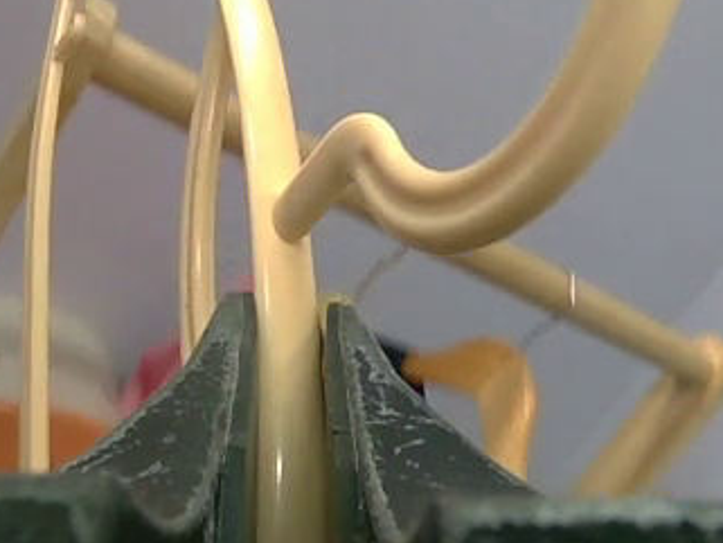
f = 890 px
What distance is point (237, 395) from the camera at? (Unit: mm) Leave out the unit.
104
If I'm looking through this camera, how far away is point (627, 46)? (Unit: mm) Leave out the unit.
90
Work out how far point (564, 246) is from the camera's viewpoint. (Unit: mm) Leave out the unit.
972
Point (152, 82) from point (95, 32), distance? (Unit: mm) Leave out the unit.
39
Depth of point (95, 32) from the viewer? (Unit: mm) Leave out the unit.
385
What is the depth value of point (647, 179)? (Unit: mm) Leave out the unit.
964
